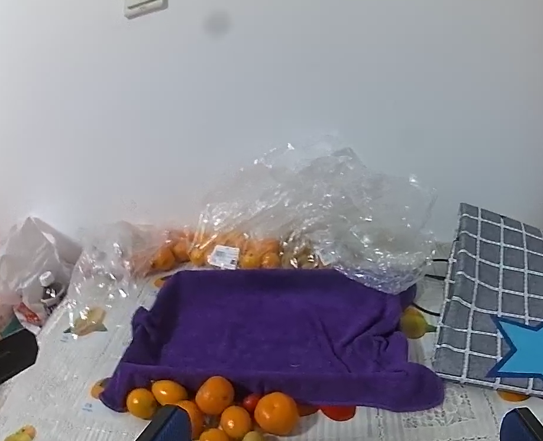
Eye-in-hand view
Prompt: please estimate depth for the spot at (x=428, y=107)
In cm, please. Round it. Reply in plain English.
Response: Looking through the camera, the spot at (x=428, y=107) is about 58 cm away.

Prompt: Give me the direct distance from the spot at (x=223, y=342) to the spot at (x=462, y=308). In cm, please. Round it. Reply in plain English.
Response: The segment joining the spot at (x=223, y=342) and the spot at (x=462, y=308) has a length of 31 cm.

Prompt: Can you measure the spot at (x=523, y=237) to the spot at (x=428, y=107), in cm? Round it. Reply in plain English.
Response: The distance separating the spot at (x=523, y=237) and the spot at (x=428, y=107) is roughly 28 cm.

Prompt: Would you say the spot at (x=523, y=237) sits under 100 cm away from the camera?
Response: yes

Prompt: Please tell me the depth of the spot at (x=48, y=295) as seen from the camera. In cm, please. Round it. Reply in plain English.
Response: Relative to the camera, the spot at (x=48, y=295) sits at a depth of 63 cm.

